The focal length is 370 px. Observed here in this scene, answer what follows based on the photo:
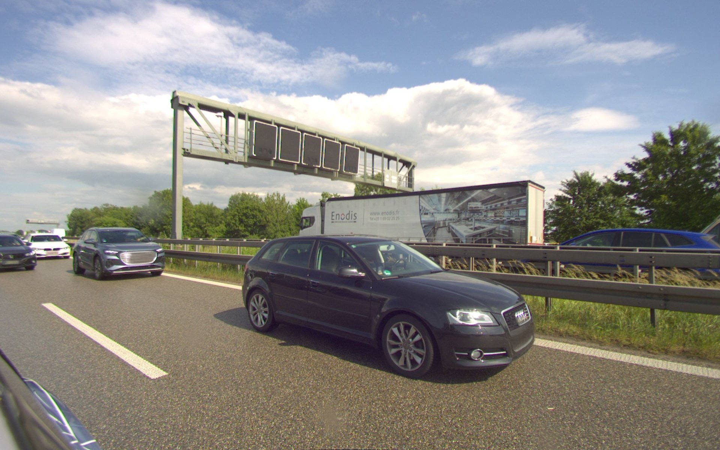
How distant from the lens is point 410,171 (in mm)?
32650

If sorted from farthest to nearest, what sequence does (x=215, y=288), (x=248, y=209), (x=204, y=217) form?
(x=204, y=217) > (x=248, y=209) > (x=215, y=288)

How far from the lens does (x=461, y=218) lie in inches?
762

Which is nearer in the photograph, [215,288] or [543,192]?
[215,288]

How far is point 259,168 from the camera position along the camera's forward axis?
70.5ft

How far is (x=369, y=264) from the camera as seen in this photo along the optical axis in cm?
589

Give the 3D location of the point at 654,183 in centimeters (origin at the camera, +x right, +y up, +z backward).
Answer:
(1943, 254, -2424)

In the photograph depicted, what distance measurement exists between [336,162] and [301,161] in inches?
113

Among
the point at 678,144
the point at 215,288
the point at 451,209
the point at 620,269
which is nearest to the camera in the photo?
the point at 620,269

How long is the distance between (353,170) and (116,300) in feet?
63.4

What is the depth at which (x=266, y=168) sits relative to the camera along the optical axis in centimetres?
2176

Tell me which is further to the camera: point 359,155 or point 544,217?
point 359,155

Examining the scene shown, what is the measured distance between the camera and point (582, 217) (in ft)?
54.8

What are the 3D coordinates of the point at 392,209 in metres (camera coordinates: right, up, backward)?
(2.25, 0.83, -22.34)

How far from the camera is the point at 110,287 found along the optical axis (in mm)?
10347

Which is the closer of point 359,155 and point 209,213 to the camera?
point 359,155

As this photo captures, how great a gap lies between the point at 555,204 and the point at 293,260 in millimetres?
14343

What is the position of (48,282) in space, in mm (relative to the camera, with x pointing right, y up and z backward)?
(-9148, -1705, -11190)

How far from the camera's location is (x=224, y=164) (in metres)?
20.1

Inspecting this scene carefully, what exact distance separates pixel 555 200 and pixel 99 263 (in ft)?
57.5

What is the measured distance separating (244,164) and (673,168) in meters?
26.3

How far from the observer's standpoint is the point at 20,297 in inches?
343

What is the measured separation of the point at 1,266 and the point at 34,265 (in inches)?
161
